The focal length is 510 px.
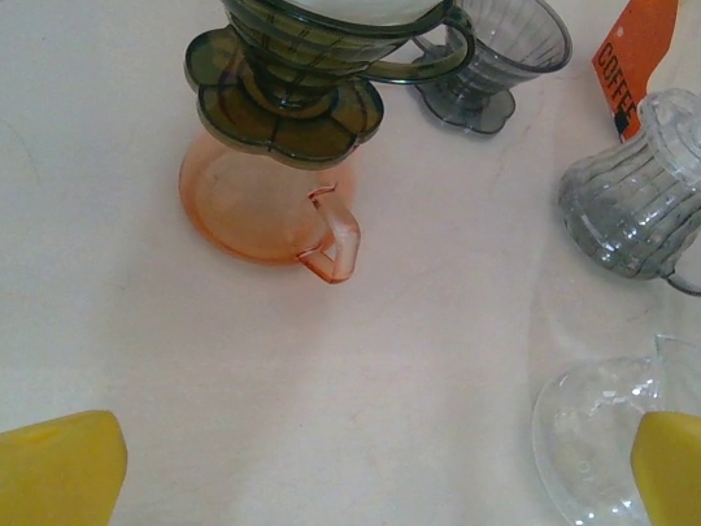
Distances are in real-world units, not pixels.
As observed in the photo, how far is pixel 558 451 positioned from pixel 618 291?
0.468 ft

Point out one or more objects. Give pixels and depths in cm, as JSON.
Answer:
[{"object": "dark dripper", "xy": [299, 60], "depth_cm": 19.3}, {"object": "empty grey dripper", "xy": [500, 34], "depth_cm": 39.7}]

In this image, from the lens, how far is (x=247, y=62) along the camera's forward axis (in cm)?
22.5

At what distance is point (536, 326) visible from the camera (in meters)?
0.342

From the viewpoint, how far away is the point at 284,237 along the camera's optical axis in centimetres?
30.6

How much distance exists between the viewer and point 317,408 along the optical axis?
0.274 metres

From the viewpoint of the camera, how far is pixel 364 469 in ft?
0.875

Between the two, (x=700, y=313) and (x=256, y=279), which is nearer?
(x=256, y=279)

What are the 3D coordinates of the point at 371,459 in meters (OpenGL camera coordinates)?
(0.011, -0.103, -0.270)

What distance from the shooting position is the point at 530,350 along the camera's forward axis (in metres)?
0.331

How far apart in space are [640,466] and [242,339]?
0.219m

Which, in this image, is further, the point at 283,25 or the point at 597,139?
the point at 597,139

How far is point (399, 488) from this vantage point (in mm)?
268

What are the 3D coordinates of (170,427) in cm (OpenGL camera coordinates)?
(-8.6, -7.9, -24.9)

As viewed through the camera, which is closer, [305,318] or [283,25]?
[283,25]

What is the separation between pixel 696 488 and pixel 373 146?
0.322 m

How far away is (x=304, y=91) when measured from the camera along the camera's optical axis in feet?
0.738

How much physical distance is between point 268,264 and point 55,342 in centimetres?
11.3
